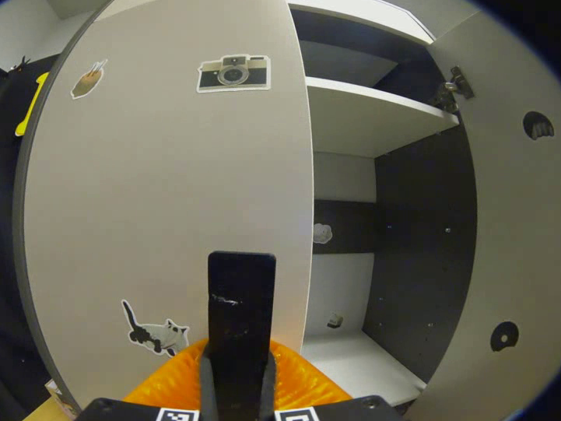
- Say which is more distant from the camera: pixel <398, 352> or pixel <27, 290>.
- pixel <398, 352>
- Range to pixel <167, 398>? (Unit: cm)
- ~6.0 cm
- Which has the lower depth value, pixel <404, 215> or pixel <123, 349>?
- pixel <123, 349>
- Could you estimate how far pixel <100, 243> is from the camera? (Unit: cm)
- ~15.7 cm
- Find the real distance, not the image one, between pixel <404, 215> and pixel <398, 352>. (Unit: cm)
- ~28.9 cm
